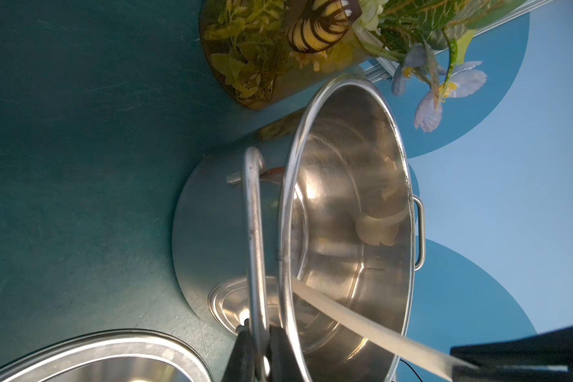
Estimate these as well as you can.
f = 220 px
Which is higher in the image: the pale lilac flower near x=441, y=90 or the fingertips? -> The pale lilac flower near x=441, y=90 is higher in the image.
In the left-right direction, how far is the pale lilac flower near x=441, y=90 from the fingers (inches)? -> 6.2 in to the right or so.
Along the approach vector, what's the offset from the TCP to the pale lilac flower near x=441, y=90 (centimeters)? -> 15.2 cm.
